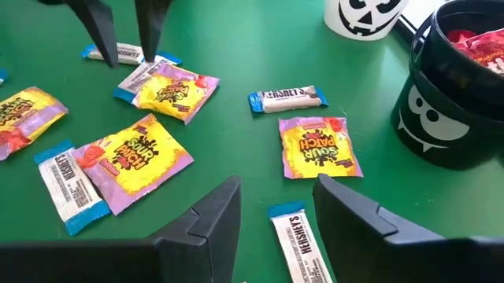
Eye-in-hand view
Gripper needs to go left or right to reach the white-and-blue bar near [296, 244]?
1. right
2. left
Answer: 1.
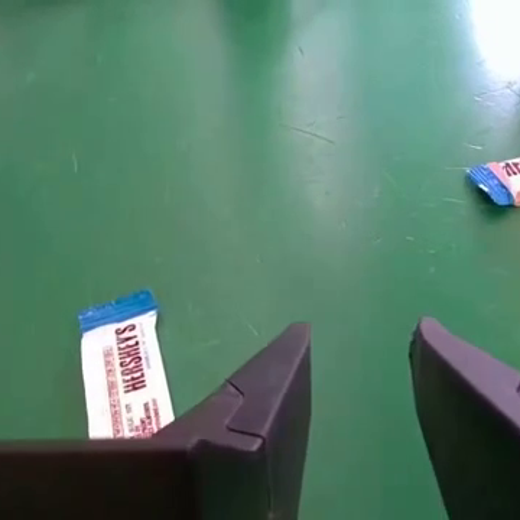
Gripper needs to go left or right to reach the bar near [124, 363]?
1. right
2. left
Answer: 2.
